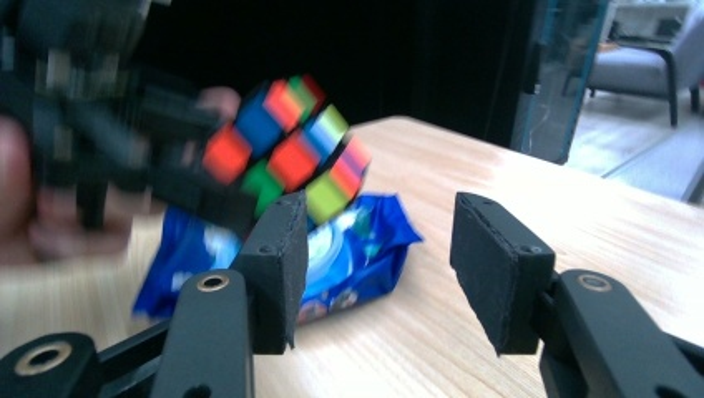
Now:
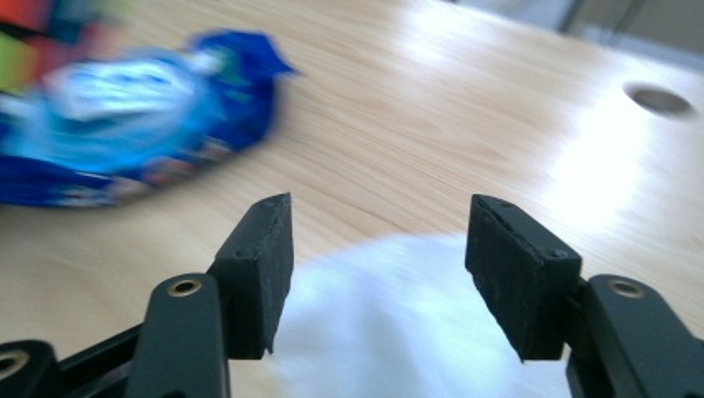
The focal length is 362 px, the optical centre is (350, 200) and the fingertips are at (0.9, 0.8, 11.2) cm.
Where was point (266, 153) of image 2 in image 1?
[391, 306]
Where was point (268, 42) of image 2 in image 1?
[397, 203]
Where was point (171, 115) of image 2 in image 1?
[317, 261]
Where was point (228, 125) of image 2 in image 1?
[357, 274]
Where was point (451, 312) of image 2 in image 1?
out of view
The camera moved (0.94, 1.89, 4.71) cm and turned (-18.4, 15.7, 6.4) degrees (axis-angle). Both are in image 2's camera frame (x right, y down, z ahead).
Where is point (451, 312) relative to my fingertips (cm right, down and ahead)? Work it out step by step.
In image 1: out of view, so can't triangulate
Depth by eye ≈ 16.4 cm
Right of the camera = (x - centre x) * depth / focal length = (451 - 350) * 16.4 / 362 = 4.6 cm
Down from the camera = (y - centre y) * depth / focal length = (312 - 200) * 16.4 / 362 = 5.1 cm
Offset = (right, down, depth) - fingertips = (4.6, 5.1, 16.4) - (0.9, 0.8, 11.2) = (3.7, 4.3, 5.2) cm
Would the fingertips close on that exact spot? no
